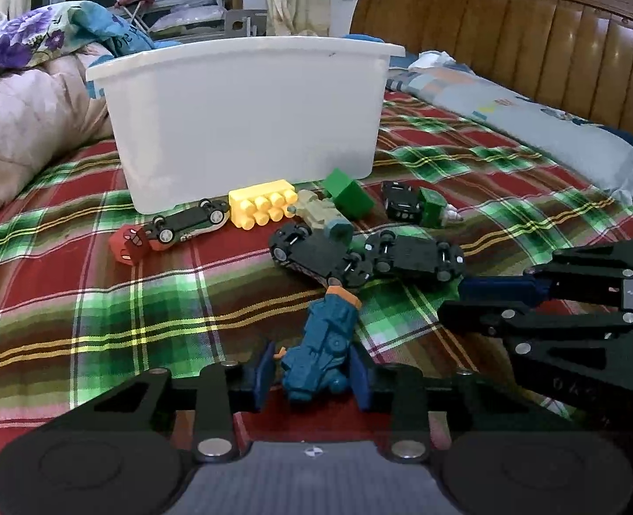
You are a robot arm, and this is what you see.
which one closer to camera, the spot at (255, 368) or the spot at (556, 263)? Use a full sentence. Comparing how far the spot at (255, 368) and the spot at (556, 263) are from the camera, the nearer is the spot at (255, 368).
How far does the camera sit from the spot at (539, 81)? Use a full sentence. In this image, the depth of the spot at (539, 81) is roughly 0.695 m.
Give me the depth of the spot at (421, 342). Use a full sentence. The range from the camera to the spot at (421, 342) is 0.169 m.
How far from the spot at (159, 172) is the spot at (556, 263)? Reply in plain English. Straight-line distance, the spot at (556, 263) to the spot at (159, 172): 0.291 m.
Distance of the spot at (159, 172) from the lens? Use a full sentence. Along the camera's viewing axis, the spot at (159, 172) is 0.239 m out.
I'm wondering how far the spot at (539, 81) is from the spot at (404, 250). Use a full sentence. Measured in 3D, the distance from the spot at (404, 250) to the spot at (539, 81) is 0.938 m.
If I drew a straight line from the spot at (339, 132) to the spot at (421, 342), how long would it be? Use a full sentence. The estimated distance from the spot at (421, 342) to the spot at (339, 132) is 0.199 m.
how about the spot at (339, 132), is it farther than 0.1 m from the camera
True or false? true
